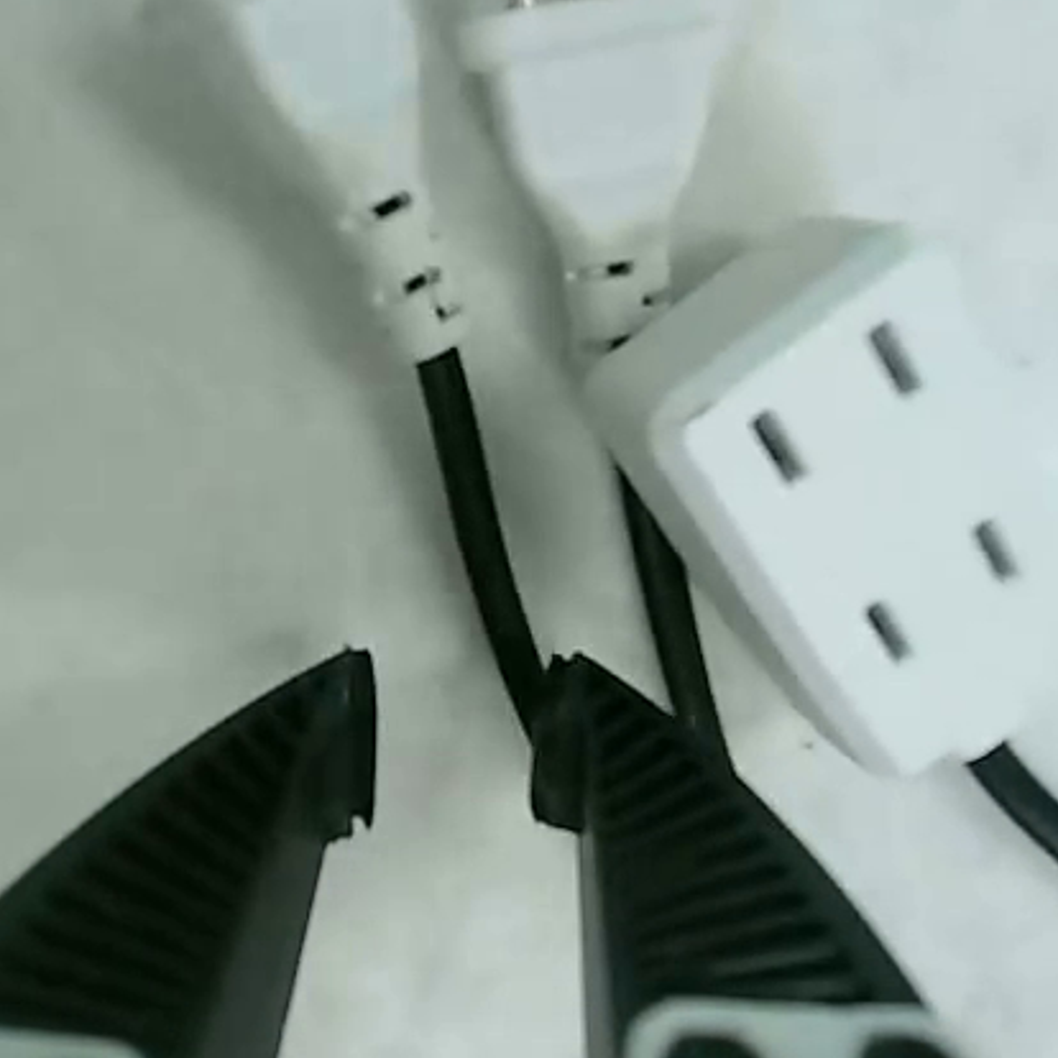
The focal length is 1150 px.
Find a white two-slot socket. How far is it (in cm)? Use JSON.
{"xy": [806, 422], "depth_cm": 9.7}
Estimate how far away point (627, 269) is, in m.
0.112
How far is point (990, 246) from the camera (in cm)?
11.8
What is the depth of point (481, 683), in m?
0.129
